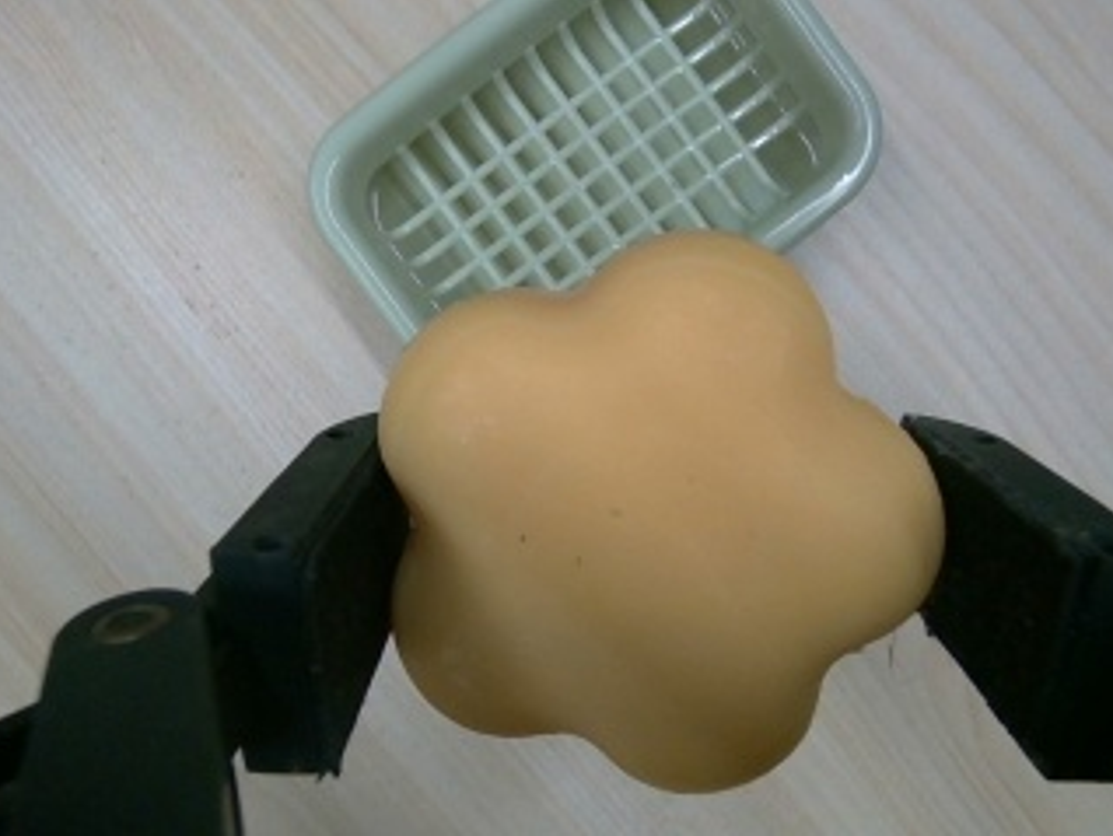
(1) Edge to edge, how wide is the orange flower-shaped soap in m?
Solution: 0.055
(2) Please report the distance between the lens and the orange flower-shaped soap. (Unit: m)
Solution: 0.068
(3) How far off is the pale green gridded soap dish from whoever took this picture in m?
Solution: 0.190
